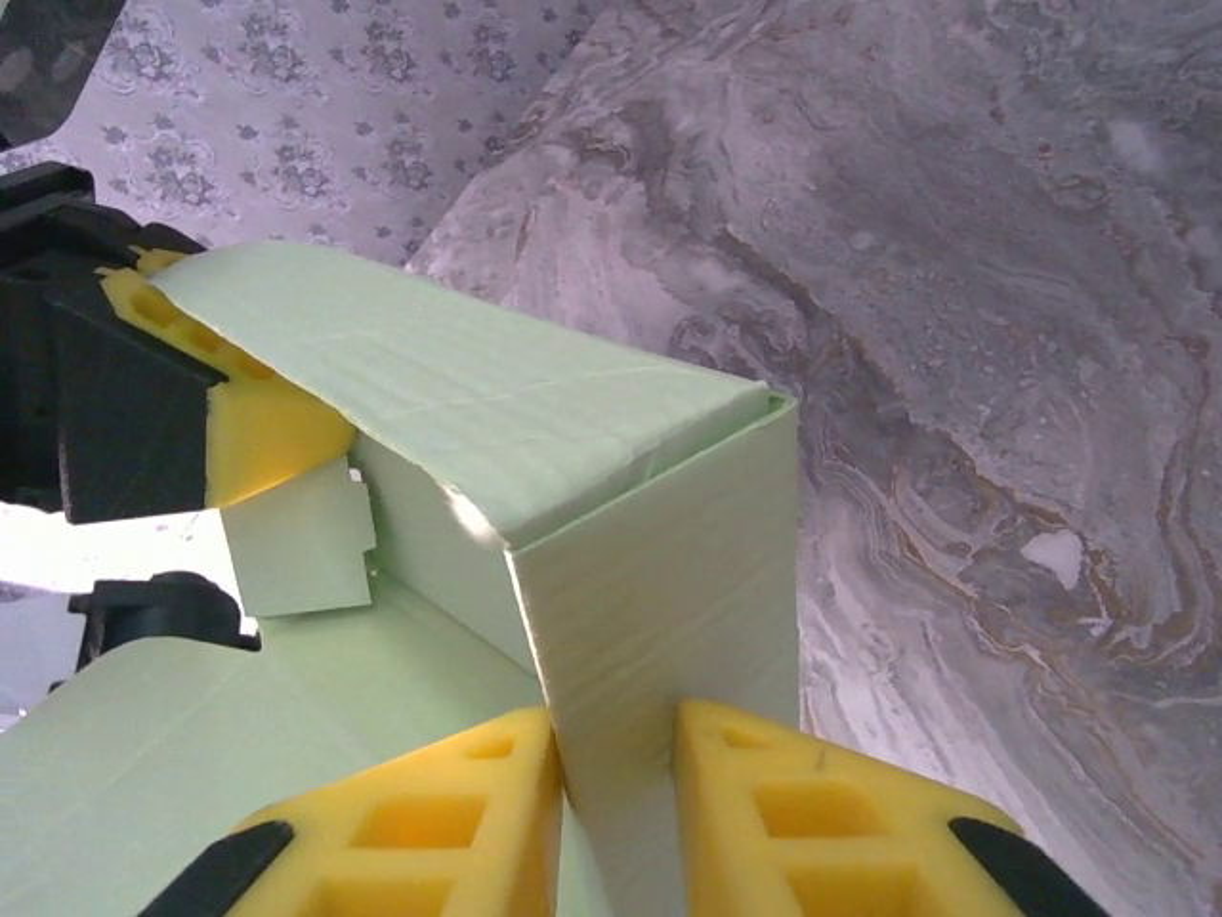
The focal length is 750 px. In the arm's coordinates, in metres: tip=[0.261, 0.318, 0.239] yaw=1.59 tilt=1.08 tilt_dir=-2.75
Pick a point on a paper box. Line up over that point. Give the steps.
Paper box: at (583, 495)
Where the gripper would land: (622, 741)
Error right in the image ≈ 0.013 m (measured parallel to the ground, though from here the point appears left of the landing spot)
Error up in the image ≈ 0.020 m
Image right, in the arm's axes = (cos(yaw), sin(yaw)) = (cos(1.59), sin(1.59)) = (-0.019, 1.000)
Image up, in the arm's axes = (-sin(yaw), cos(yaw)) = (-1.000, -0.019)
Move = error right × image right + error up × image up = 0.013 × (-0.019, 1.000) + 0.020 × (-1.000, -0.019) = (-0.020, 0.013) m
New position = tip + move = (0.261, 0.318) + (-0.020, 0.013) = (0.241, 0.331) m
Length of the move = √((-0.020)² + 0.013²) = 0.024 m
Lined up already (within 0.02 m)? 0.024 ≥ 0.02, so no
